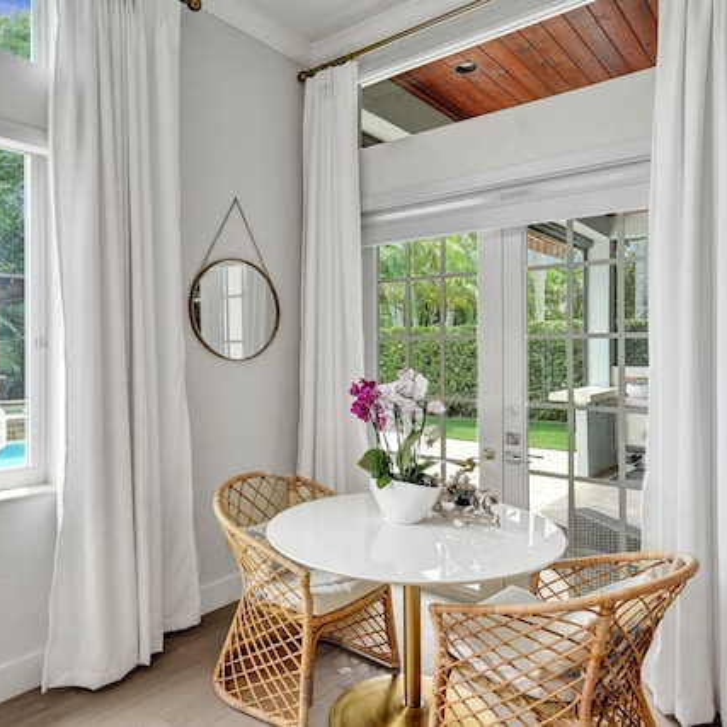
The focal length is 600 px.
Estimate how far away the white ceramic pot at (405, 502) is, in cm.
202.3
